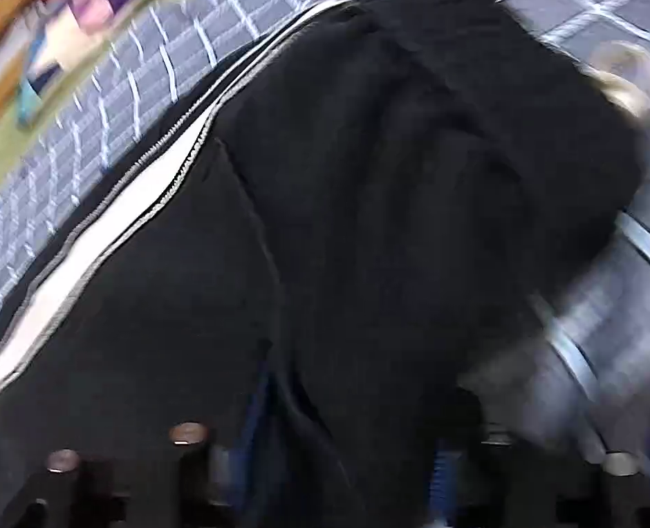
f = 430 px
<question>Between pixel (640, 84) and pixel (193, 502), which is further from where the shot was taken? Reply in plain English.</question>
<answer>Between pixel (193, 502) and pixel (640, 84), the more distant from the lens is pixel (640, 84).</answer>
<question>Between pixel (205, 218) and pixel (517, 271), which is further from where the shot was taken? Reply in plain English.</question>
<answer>Between pixel (517, 271) and pixel (205, 218), the more distant from the lens is pixel (205, 218).</answer>
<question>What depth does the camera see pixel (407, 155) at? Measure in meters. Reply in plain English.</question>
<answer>The distance from the camera to pixel (407, 155) is 0.126 m.</answer>
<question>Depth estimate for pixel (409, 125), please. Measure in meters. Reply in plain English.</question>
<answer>Looking through the camera, pixel (409, 125) is about 0.128 m away.</answer>
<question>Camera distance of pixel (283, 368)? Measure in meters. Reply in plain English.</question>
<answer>The distance from the camera to pixel (283, 368) is 0.128 m.</answer>
